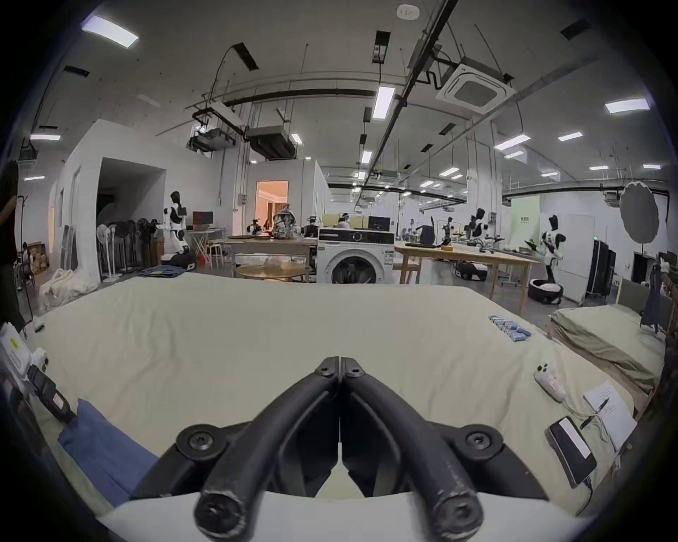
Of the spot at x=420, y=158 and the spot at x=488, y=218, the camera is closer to the spot at x=488, y=218.
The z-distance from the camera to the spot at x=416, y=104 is 15.5 feet.
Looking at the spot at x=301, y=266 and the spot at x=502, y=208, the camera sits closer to the spot at x=301, y=266.
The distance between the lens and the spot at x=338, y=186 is 27.1 feet.
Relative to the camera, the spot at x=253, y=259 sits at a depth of 7.2 feet.
